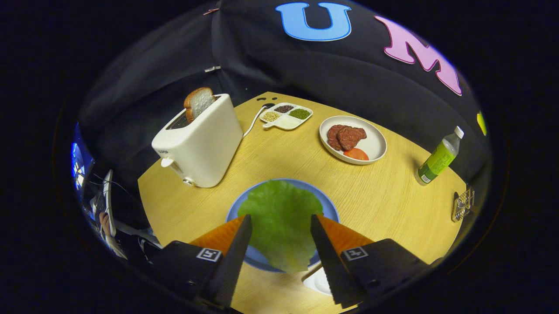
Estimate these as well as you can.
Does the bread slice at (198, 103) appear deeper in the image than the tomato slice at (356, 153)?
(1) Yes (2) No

(2)

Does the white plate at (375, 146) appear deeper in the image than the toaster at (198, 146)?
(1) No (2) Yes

(2)

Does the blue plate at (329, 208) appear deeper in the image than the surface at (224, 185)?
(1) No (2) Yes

(1)

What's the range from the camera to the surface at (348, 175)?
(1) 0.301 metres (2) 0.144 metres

(1)

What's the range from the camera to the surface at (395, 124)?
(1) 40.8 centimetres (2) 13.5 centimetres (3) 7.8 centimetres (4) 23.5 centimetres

(1)

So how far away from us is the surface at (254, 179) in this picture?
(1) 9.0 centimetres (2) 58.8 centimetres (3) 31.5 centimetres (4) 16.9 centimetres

(3)

